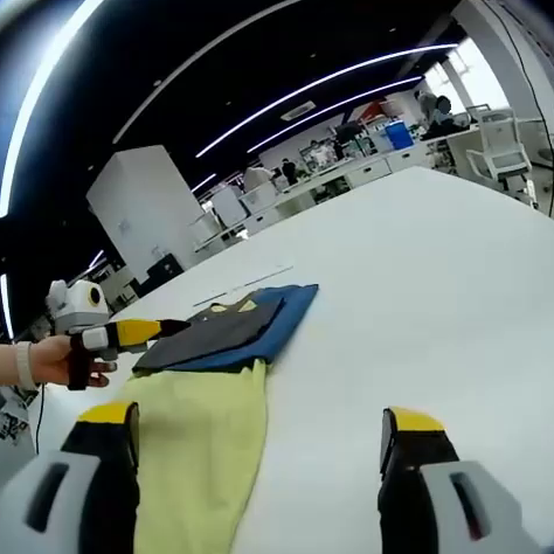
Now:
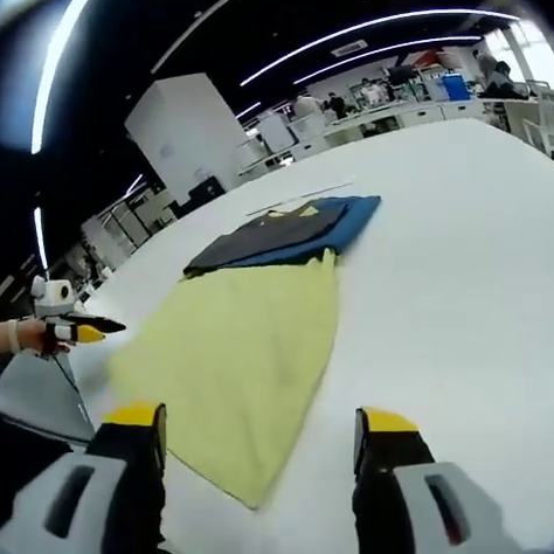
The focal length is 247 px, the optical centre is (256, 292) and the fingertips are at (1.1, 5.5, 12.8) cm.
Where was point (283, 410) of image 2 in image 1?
[215, 531]
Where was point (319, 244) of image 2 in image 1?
[250, 354]
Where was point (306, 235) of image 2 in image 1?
[241, 339]
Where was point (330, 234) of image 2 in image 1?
[263, 338]
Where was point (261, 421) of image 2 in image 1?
[196, 539]
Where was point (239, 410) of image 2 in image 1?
[177, 521]
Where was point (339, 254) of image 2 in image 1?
[270, 362]
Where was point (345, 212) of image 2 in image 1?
[281, 307]
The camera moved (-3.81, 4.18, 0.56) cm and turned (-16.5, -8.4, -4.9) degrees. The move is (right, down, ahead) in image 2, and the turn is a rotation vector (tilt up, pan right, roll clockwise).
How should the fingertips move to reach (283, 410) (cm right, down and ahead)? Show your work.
Match in image 1: (215, 531)
Lens distortion: too large to triangulate
Depth ≈ 14.2 cm
Right of the camera ≈ 1.7 cm
Down from the camera ≈ 7.4 cm
From the fingertips = (right, down, depth) − fingertips = (1.7, 7.4, 14.2) − (1.1, 5.5, 12.8) = (0.6, 1.9, 1.4) cm
Between the fingers? no
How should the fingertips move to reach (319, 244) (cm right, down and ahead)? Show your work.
Match in image 1: (250, 354)
Lens distortion: small
With the camera's turn undone = (250, 354) rotated by (16.5, 8.4, 4.9) degrees = (284, 283)
Disparity in y = 283 − 244 = 39 px
Pixels from centre = 283 − 292 = -9 px
Depth = (focal length × move down − pixels from centre × move ahead) ÷ disparity = (247 × 4.18 − (-9) × 0.56) ÷ 39 = (1032.46 − (-5.04)) ÷ 39 = 1037.5 ÷ 39 = 26.6 cm
Right of the camera ≈ 7.1 cm
Down from the camera ≈ -5.3 cm
From the fingertips = (right, down, depth) − fingertips = (7.1, -5.3, 26.6) − (1.1, 5.5, 12.8) = (6.0, -10.8, 13.8) cm
Between the fingers? no
